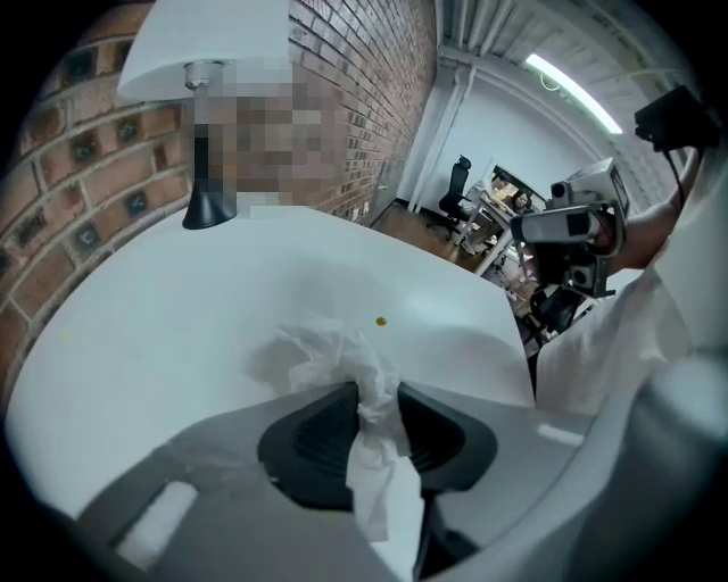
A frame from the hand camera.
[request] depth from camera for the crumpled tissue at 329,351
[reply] In camera coordinates, the crumpled tissue at 329,351 has a depth of 0.118 m.
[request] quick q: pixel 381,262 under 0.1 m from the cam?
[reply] No.
